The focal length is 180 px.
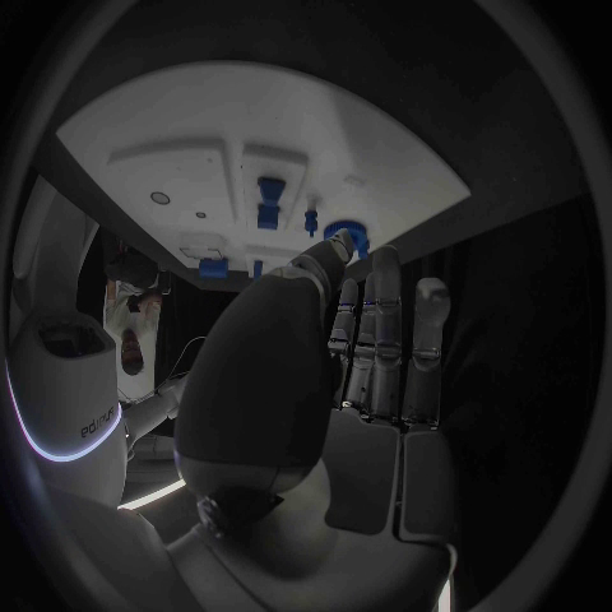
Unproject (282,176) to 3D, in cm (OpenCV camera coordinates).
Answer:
(-2.2, -8.8, 13.0)

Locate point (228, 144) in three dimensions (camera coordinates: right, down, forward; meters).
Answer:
(-0.062, -0.101, 0.104)

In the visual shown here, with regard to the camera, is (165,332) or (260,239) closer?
(260,239)

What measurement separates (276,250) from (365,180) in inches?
7.51

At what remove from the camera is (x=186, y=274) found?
1.637ft

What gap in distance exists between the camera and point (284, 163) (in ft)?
0.386

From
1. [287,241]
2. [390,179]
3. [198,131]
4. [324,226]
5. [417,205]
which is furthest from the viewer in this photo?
[287,241]

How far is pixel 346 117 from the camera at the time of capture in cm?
8.8

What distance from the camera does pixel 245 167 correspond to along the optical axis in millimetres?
118

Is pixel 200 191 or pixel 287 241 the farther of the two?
pixel 287 241

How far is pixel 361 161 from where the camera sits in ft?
0.399

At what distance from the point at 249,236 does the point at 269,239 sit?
3.2 centimetres

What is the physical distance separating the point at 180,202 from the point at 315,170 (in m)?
0.146

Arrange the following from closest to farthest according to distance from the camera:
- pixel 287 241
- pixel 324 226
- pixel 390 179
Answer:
pixel 390 179 < pixel 324 226 < pixel 287 241

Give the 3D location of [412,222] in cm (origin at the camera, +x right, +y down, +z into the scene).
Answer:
(13.5, -8.8, 19.2)

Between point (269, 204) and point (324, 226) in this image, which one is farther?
point (324, 226)

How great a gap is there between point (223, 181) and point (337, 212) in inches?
4.97

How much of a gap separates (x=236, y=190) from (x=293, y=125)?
88 mm

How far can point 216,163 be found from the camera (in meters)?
0.110

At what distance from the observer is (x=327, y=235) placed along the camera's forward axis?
229mm

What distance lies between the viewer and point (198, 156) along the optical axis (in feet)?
0.325

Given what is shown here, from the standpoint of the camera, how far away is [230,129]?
9.2 centimetres

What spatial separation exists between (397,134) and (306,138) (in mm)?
67
